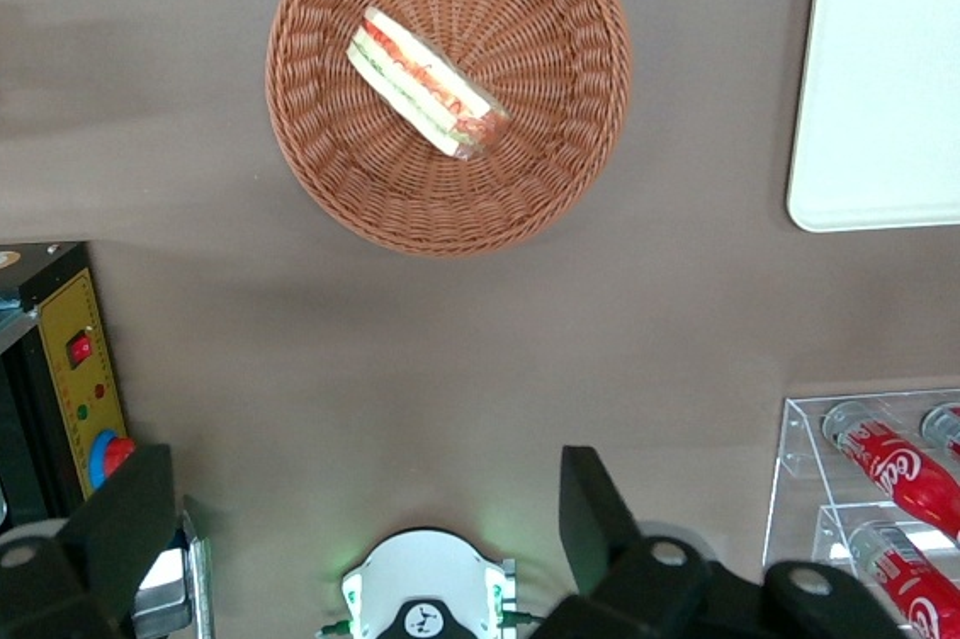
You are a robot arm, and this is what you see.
Is a small cleared corner of the counter enough for the sandwich if it's enough for the basket located at 383,194?
yes
After spinning the image half a turn, is the tray located at 884,84 on the right-hand side?
no
